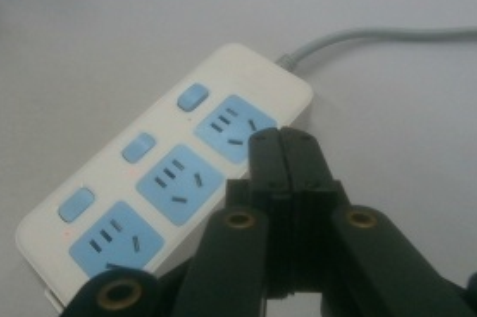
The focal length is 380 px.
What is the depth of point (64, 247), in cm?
17.6
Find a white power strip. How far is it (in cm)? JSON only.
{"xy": [121, 217], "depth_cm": 18.3}
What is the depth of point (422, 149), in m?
0.228
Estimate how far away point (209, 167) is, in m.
0.195
